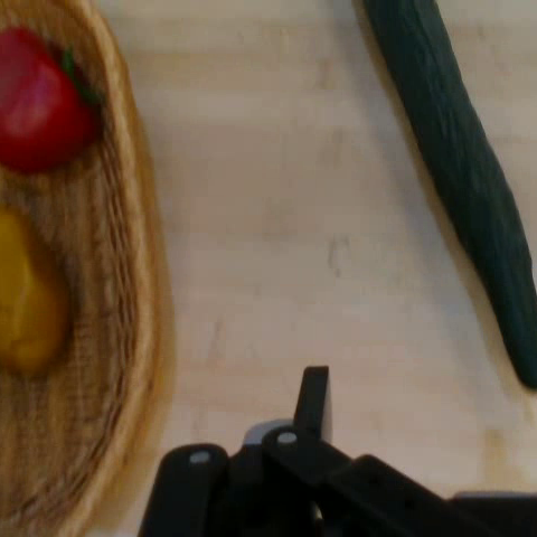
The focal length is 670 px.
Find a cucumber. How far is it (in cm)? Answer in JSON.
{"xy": [410, 30], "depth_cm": 38.9}
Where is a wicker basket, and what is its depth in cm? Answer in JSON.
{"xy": [66, 425], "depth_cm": 37.2}
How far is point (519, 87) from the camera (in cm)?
41.4
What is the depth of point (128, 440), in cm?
32.0
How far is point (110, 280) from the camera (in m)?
0.396
